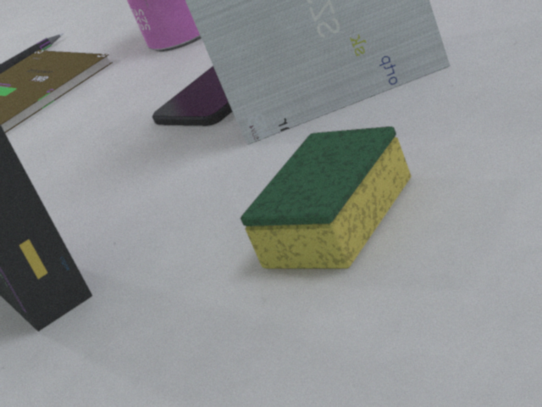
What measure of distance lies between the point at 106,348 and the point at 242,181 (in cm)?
16.4

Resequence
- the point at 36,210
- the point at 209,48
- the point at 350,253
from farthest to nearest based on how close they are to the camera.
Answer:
the point at 209,48
the point at 36,210
the point at 350,253

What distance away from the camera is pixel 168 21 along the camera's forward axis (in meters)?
0.988

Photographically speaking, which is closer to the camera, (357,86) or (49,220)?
(49,220)

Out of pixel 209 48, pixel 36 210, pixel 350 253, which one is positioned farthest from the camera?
pixel 209 48

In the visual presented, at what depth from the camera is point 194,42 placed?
3.286 ft

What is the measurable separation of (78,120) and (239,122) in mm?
231

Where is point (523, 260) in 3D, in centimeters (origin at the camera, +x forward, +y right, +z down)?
(52.9, 12.1, 2.7)

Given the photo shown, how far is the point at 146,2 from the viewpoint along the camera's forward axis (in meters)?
0.983

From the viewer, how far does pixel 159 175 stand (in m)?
0.775

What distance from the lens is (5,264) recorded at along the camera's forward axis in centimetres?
62.4

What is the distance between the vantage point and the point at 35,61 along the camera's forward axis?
110.7cm

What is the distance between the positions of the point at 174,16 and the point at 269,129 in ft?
0.882

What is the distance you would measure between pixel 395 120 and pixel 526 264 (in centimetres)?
20.7

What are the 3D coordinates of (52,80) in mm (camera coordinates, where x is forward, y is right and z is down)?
(1030, -204, -115)

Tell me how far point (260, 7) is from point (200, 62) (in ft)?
0.773

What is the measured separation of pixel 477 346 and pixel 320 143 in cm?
19.0

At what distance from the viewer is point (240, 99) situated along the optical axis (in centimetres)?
74.7

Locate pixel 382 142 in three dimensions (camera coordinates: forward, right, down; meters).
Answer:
(0.610, 0.062, -0.034)

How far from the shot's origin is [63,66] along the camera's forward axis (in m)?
1.056

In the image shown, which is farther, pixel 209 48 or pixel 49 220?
pixel 209 48

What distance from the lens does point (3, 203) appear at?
615mm
